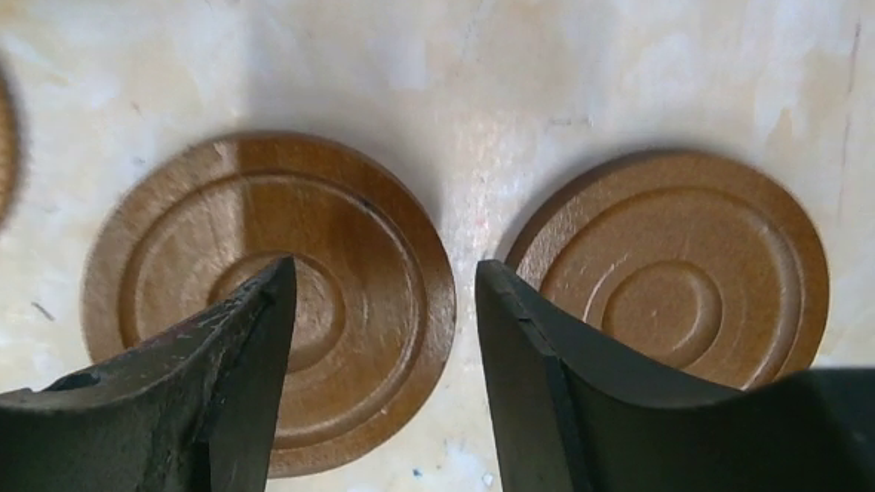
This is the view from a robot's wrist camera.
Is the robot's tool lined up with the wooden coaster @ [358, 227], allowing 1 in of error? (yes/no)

yes

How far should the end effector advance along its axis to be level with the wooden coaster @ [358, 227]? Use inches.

0.7 in

